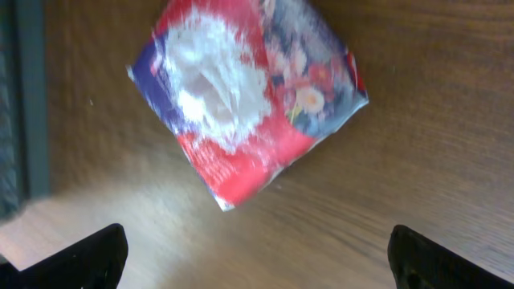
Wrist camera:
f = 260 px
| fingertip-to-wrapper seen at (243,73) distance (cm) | 8.7 |
